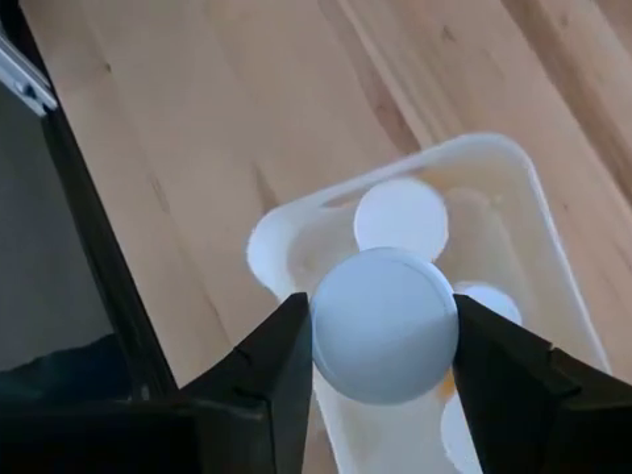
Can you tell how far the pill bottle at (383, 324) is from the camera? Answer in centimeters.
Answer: 9.4 centimeters, roughly.
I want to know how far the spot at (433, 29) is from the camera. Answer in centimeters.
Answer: 27.5 centimeters or so.
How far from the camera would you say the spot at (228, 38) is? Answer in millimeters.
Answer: Approximately 317 millimeters.
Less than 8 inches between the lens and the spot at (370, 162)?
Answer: Nope
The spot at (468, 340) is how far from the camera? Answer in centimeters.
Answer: Around 8.6 centimeters.
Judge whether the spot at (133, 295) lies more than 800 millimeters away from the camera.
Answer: Nope
